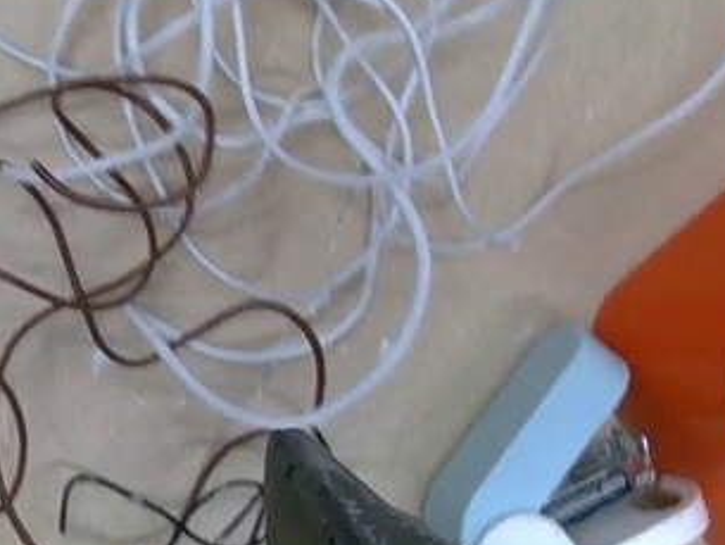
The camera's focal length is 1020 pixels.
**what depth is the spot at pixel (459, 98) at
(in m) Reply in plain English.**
Looking through the camera, the spot at pixel (459, 98) is about 0.267 metres away.

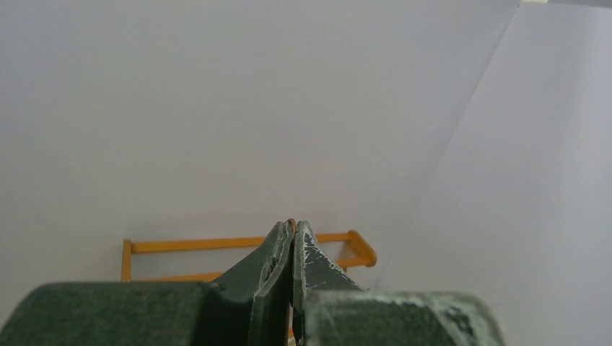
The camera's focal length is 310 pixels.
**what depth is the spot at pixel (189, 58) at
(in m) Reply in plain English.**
Looking through the camera, the spot at pixel (189, 58) is about 0.450 metres away.

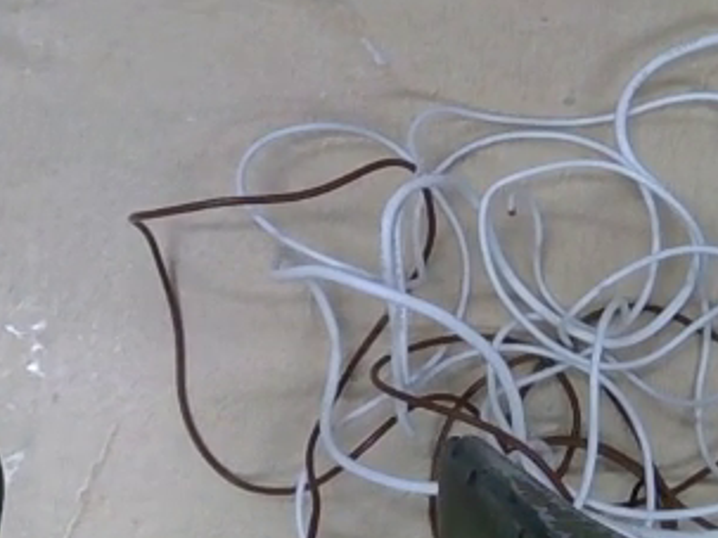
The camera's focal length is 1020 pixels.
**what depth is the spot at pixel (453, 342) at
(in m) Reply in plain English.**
Looking through the camera, the spot at pixel (453, 342) is about 0.272 metres away.

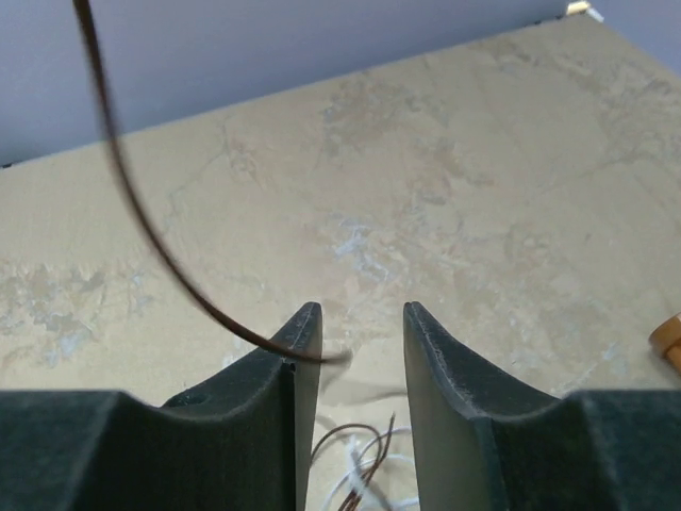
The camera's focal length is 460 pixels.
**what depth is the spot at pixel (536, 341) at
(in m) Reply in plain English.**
Looking through the camera, the spot at pixel (536, 341) is about 0.273 metres away.

